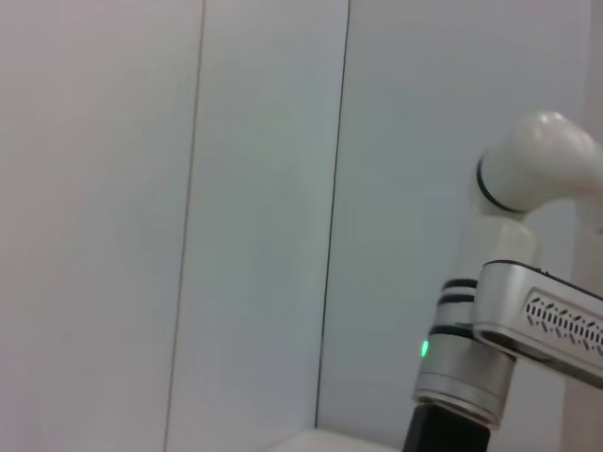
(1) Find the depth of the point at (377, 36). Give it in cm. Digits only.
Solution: 102.4
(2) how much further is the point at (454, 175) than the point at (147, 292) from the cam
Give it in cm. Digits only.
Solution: 33.7
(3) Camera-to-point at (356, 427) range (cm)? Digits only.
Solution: 97.1
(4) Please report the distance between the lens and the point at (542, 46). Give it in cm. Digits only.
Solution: 92.8
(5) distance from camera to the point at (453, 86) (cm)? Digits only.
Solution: 97.3
